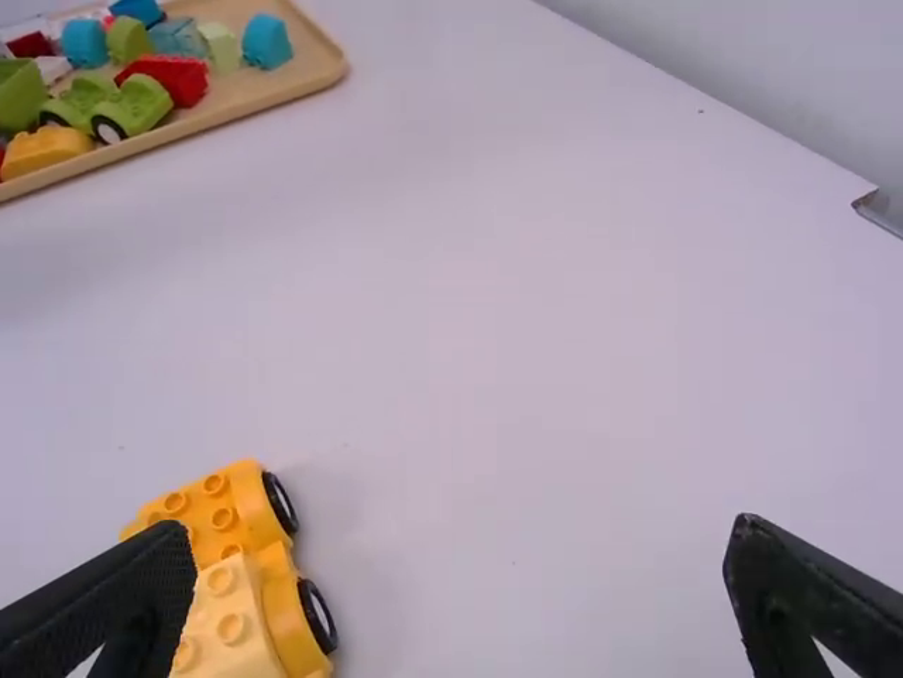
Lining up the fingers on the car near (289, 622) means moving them 5.4 centimeters left and 8.5 centimeters down.
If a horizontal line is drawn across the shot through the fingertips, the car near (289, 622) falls below it.
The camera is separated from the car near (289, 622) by 17.8 centimeters.
